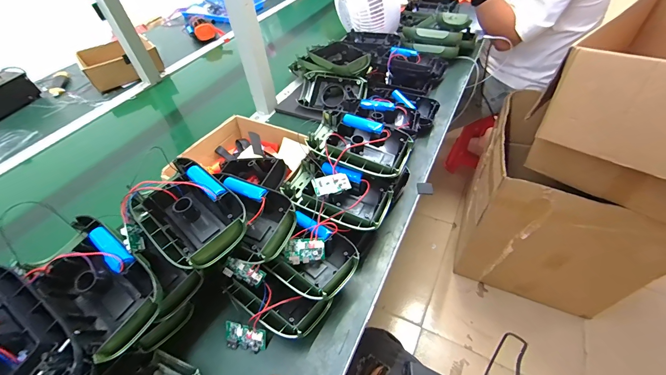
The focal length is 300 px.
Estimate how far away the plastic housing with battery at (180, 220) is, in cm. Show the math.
Edge pixels: (173, 163), (239, 242)
Physical size ≈ 12.4 cm
Size in the image = √((239 − 173)² + (242 − 163)²) = 103 px
Depth = focal length × physical size / size in the image = 300 × 12.4 / 103 = 36.1 cm
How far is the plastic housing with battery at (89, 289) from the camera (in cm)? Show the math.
Edge pixels: (72, 222), (152, 322)
Physical size ≈ 13.9 cm
Size in the image = √((152 − 72)² + (322 − 222)²) = 128 px
Depth = focal length × physical size / size in the image = 300 × 13.9 / 128 = 32.6 cm
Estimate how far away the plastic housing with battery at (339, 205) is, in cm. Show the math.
Edge pixels: (285, 181), (385, 218)
Physical size ≈ 16.4 cm
Size in the image = √((385 − 285)² + (218 − 181)²) = 107 px
Depth = focal length × physical size / size in the image = 300 × 16.4 / 107 = 46.0 cm
